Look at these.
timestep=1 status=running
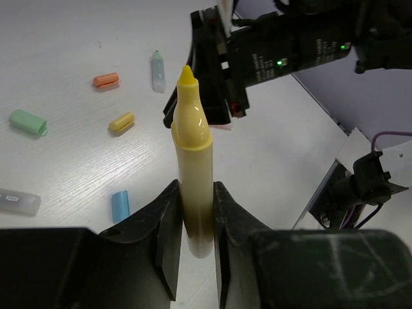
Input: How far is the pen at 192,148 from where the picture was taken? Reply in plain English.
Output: It's 9.8 cm away.
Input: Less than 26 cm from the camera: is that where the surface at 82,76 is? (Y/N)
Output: N.
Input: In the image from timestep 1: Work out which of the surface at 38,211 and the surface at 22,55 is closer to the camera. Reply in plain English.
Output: The surface at 38,211 is nearer.
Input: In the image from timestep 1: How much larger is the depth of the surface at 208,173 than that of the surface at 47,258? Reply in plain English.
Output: 7.7 cm more distance.
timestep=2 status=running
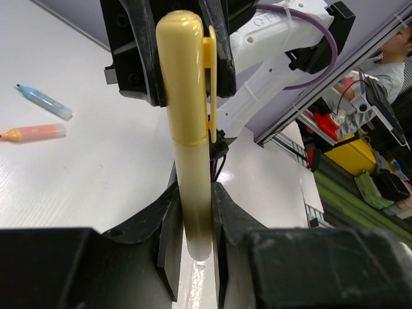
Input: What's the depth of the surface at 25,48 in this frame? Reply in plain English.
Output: Looks like 53.7 cm.
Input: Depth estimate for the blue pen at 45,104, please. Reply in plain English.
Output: About 48.0 cm from the camera.
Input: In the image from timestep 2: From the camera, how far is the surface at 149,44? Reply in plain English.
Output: Close to 9.9 cm.
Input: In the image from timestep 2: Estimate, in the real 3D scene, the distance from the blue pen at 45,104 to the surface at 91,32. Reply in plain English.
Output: About 36.9 cm.
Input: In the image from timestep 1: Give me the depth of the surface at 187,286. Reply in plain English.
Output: That's 34.9 cm.
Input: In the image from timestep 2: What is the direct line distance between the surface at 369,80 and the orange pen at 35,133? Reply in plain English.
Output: I'd say 91.4 cm.
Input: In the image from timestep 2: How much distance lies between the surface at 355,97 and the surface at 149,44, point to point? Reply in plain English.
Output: Just about 89.3 cm.
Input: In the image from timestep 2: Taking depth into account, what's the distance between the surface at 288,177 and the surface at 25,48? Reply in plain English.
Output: Roughly 85.2 cm.
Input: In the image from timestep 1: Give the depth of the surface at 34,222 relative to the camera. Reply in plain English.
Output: The depth is 31.0 cm.
